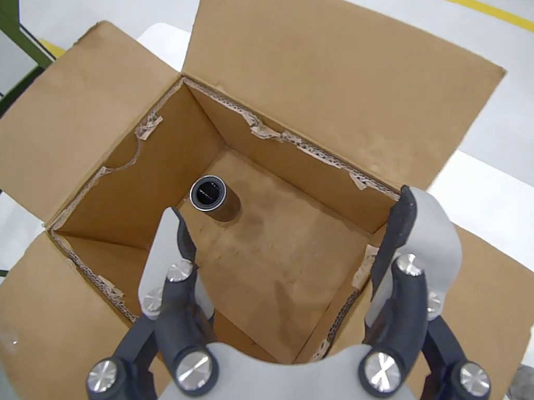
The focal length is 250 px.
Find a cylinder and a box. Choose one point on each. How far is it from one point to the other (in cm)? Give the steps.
Cylinder: pixel (211, 193), depth ≈ 36.1 cm
Box: pixel (314, 101), depth ≈ 23.5 cm
Gap across the image ≈ 16.3 cm
Depth gap = 36.1 - 23.5 = 12.6 cm
Distance = √(gap across the image² + depth gap²) = √(16.3² + 12.6²) = 20.6 cm
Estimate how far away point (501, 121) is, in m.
1.047
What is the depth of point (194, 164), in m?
0.393
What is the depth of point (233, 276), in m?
0.365
